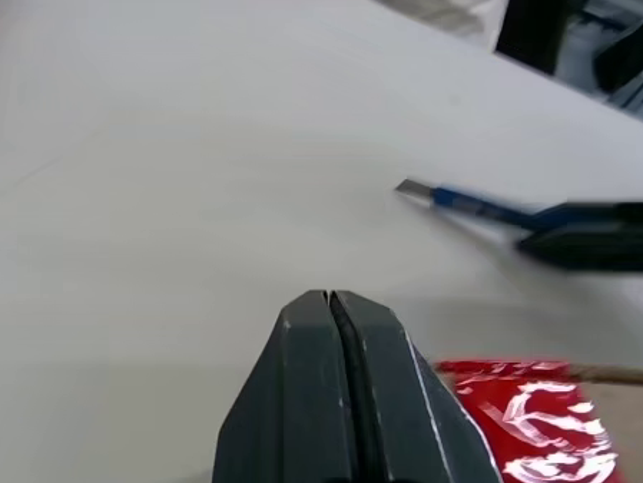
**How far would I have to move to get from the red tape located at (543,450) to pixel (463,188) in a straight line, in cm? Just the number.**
23.5

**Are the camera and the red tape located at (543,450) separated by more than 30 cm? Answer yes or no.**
no

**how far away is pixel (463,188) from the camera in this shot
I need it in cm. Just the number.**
34.2

